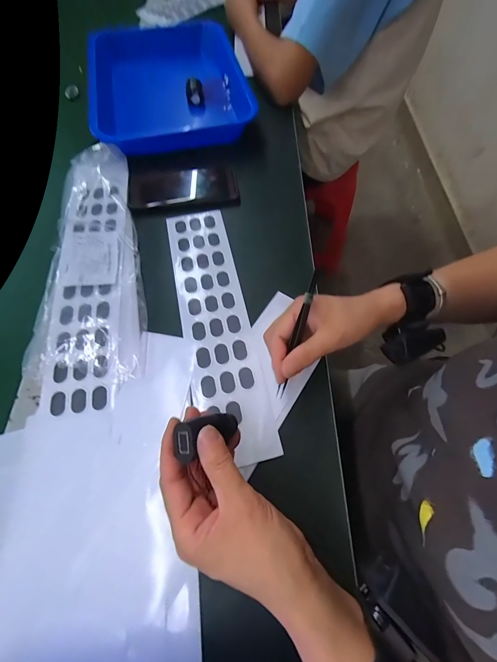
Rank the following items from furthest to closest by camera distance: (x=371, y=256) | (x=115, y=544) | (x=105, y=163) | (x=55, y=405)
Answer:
(x=371, y=256) → (x=105, y=163) → (x=55, y=405) → (x=115, y=544)

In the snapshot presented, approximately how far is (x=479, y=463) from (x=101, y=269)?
0.419 m

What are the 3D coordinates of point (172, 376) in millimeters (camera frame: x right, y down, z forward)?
(-85, 51, 325)

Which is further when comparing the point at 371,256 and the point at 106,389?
the point at 371,256

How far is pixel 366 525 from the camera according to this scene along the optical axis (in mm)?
325

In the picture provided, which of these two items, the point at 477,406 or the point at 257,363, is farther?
the point at 257,363

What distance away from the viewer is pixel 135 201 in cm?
42.8

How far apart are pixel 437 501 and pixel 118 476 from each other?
281 millimetres

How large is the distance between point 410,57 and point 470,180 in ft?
1.652

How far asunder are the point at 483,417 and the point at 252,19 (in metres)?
0.791

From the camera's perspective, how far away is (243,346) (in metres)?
0.338

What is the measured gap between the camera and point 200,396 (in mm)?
314

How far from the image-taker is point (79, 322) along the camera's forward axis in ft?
1.109

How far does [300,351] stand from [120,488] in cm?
21.9

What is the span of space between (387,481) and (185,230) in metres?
0.408

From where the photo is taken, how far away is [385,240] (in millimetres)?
1319

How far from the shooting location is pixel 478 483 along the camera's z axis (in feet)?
0.657

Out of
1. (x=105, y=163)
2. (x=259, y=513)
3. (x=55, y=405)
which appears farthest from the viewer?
(x=105, y=163)

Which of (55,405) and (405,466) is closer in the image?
(405,466)

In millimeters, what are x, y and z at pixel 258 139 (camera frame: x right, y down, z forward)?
(17, -334, 505)

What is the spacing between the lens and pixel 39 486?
276mm

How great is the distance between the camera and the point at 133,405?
309 millimetres

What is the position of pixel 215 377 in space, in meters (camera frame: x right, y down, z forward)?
(-0.037, 0.052, 0.323)
